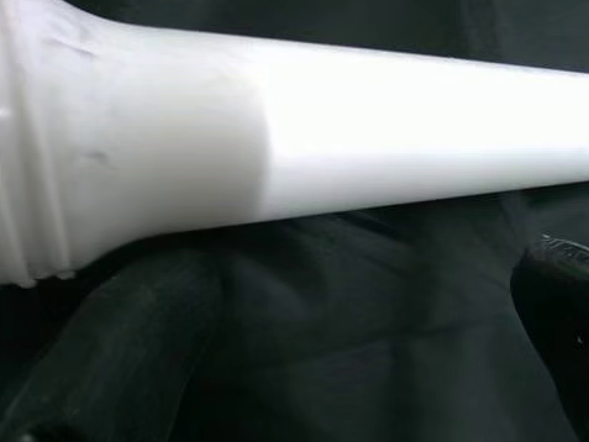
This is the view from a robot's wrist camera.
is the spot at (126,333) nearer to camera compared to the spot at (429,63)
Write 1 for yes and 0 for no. 1
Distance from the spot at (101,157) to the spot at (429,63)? 2.7 inches.
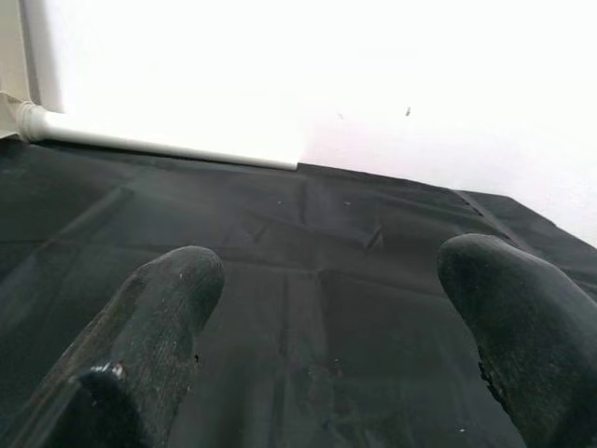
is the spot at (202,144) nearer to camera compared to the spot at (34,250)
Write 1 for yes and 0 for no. 0
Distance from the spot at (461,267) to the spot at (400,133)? 22.6 inches.
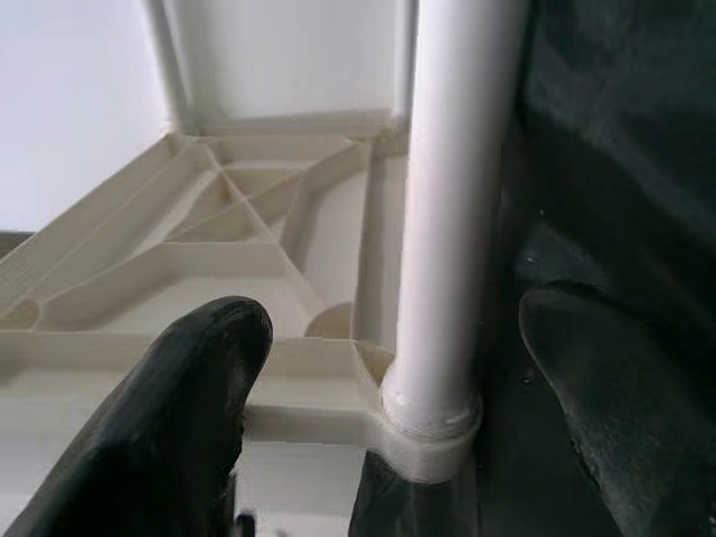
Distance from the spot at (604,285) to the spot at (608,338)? 0.9 inches.
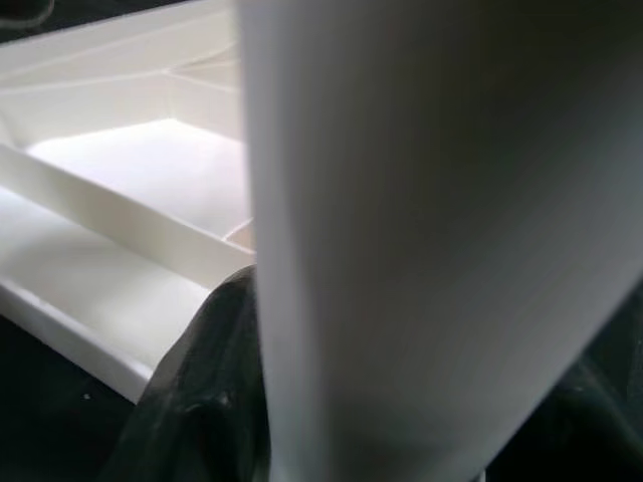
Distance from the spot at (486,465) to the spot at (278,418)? 1.3 inches.
